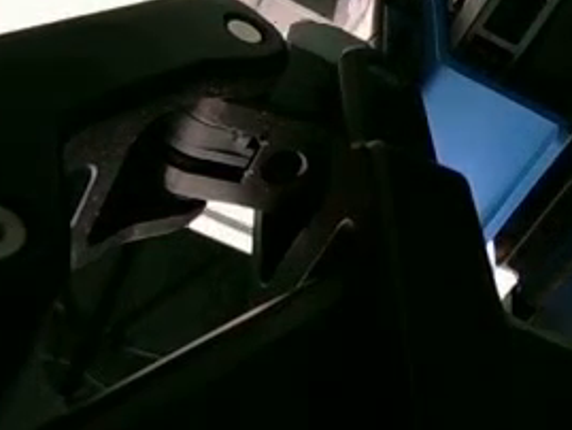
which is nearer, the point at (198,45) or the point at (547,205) The point at (198,45)
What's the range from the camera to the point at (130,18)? Approx. 10.2 centimetres
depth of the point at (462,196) Approx. 9.4 centimetres
